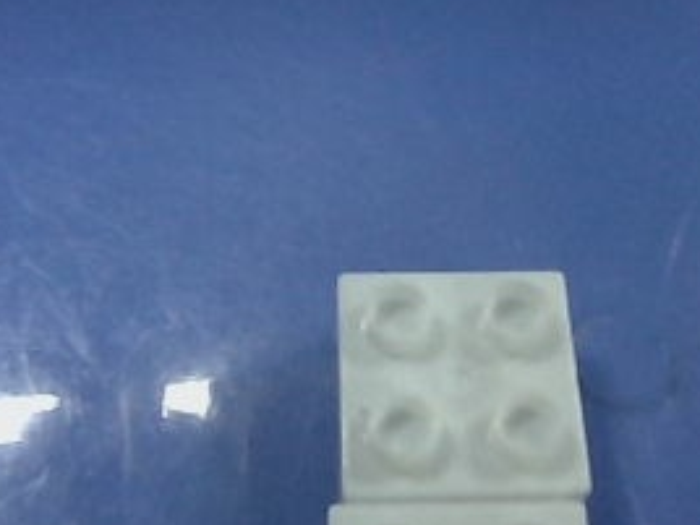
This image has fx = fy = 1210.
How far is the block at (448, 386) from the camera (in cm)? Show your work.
Real size ~ 3.1 cm
Endpoints: (341, 388), (576, 384)
Size in pixels = sqrt((576 - 341)**2 + (388 - 384)**2) = 235 px
Distance = focal length * real size / size in pixels = 1210 * 3.1 / 235 = 16.0 cm
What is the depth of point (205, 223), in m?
0.194
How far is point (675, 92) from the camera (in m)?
0.210
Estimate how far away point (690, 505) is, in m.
0.174
